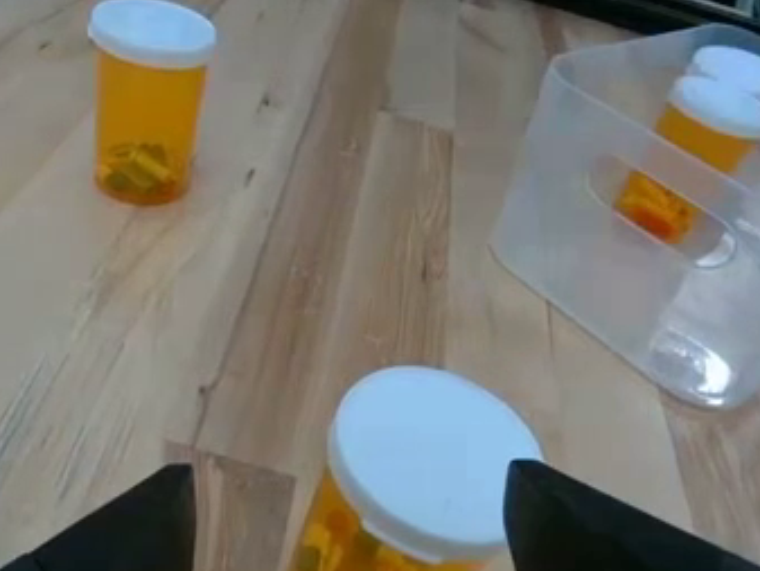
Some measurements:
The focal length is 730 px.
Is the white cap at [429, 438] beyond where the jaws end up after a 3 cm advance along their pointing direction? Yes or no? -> Yes.
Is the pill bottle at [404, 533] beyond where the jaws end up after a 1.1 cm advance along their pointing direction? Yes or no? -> Yes.
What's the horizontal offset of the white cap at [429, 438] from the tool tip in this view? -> Right: 1.9 cm.
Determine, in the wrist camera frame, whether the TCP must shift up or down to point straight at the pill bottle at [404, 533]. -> Down.
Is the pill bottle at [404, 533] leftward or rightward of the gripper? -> Right.
